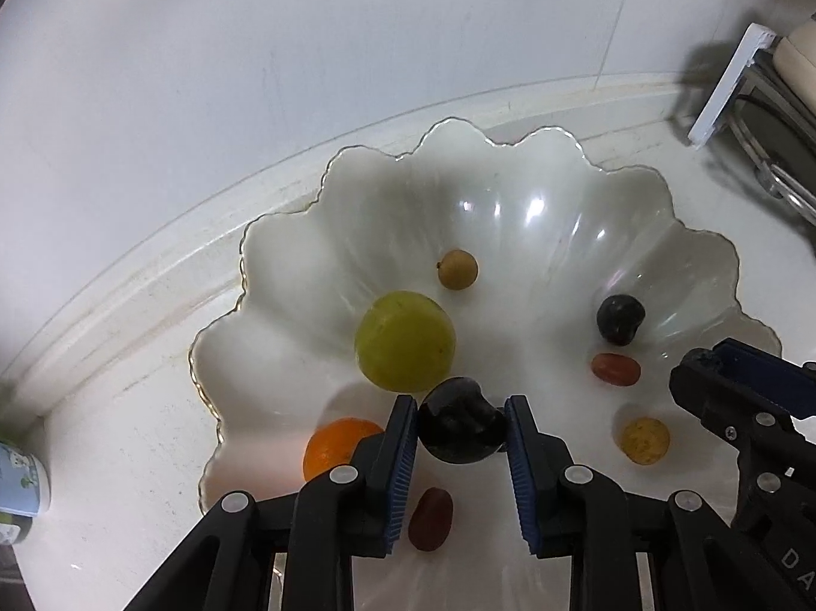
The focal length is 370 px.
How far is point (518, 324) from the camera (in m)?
0.210
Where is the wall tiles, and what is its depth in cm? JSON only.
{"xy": [345, 24], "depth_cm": 13.3}
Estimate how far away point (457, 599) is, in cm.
14.1
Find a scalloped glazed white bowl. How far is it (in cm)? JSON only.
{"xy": [273, 241], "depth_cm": 15.7}
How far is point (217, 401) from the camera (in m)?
0.127
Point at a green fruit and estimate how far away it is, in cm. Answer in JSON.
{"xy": [405, 339], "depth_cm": 15.8}
